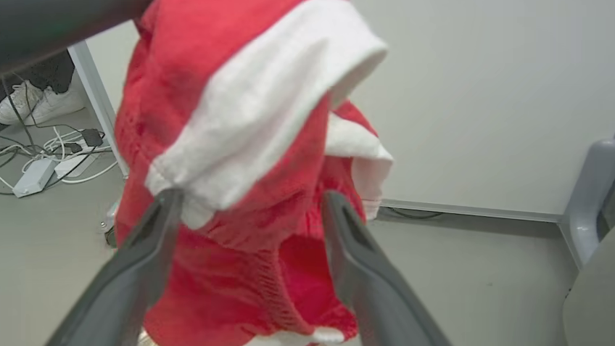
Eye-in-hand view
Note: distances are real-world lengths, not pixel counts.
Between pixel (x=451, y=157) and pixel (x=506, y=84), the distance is 15.0 cm.
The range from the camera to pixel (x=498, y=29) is 54.6 cm.
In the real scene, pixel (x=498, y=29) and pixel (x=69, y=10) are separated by 59.2 cm, point to point.
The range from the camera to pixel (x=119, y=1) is 9.2 cm.
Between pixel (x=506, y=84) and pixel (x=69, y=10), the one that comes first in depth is pixel (x=69, y=10).
